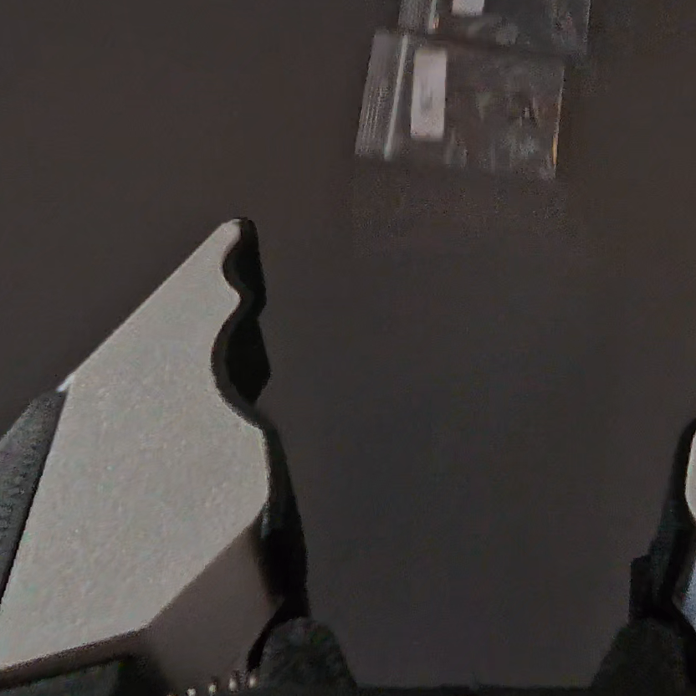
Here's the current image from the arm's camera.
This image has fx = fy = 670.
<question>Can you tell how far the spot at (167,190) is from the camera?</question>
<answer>201 mm</answer>
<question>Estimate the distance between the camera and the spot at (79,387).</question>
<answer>99 mm</answer>
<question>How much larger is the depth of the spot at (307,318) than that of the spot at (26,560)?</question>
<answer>113 mm</answer>
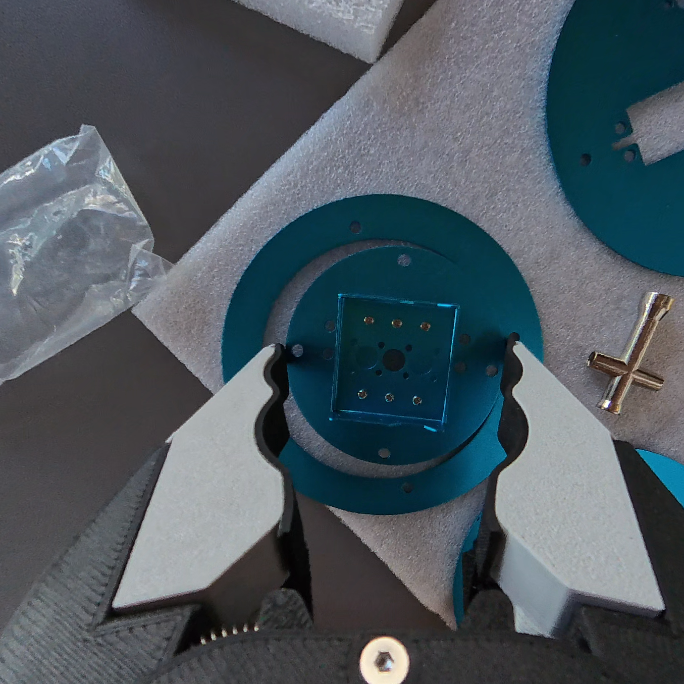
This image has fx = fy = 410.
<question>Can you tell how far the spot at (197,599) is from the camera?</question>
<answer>62 mm</answer>
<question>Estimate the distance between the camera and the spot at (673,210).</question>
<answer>137 mm</answer>
